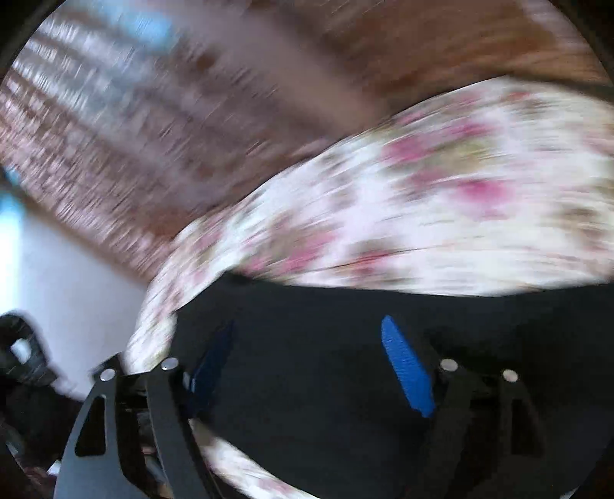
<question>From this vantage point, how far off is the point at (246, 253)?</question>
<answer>~17.3 inches</answer>
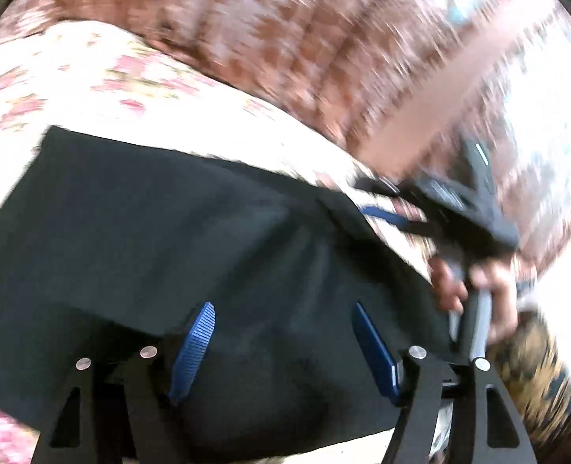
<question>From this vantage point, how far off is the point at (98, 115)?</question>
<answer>~7.0 inches</answer>
